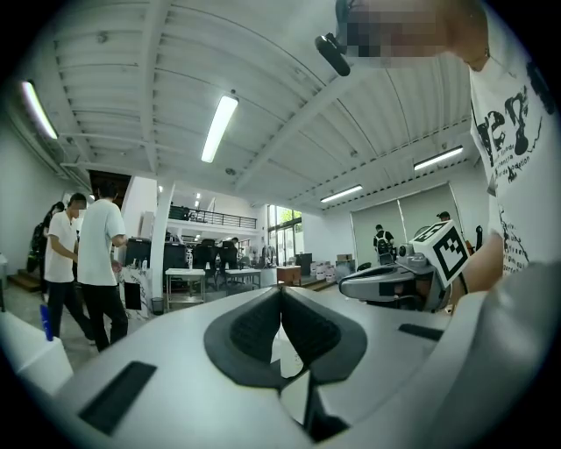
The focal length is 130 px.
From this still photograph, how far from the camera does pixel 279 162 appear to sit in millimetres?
2709

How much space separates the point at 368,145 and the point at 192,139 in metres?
3.248

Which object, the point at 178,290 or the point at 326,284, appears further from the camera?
the point at 326,284

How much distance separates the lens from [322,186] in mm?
3682

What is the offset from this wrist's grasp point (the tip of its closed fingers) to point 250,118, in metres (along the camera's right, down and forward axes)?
(-0.453, -1.590, 1.524)

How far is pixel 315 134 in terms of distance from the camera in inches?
77.16

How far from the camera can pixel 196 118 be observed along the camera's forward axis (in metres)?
1.468

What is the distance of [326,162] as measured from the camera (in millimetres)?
2702

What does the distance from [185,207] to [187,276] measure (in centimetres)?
706.0

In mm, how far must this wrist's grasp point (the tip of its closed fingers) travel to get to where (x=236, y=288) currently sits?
3458

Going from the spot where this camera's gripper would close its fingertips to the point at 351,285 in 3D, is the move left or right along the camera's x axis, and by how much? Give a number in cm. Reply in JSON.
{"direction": "right", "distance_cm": 10.7}

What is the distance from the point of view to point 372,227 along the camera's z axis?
14.919 ft

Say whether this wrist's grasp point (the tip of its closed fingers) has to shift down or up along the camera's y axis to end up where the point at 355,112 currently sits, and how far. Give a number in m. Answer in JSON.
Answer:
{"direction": "up", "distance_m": 1.700}

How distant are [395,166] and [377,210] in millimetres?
2235

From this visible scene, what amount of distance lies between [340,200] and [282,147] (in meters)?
3.660

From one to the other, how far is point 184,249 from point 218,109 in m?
2.805

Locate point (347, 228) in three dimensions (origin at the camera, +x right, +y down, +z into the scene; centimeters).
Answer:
(279.7, 23.0, 518.5)

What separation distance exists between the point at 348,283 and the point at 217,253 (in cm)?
337.5

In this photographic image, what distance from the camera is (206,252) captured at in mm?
2788

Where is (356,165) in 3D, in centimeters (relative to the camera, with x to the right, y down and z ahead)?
(180.1, -137.3, 275.9)

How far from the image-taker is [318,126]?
1.801m

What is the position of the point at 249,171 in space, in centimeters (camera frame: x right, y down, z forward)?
(-66.8, -110.8, 269.9)

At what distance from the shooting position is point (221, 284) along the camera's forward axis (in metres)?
3.151

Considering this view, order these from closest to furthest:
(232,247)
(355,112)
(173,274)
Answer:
(355,112), (173,274), (232,247)

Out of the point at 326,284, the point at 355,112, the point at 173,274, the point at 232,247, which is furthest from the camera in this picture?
the point at 326,284

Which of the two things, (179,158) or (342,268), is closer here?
(179,158)
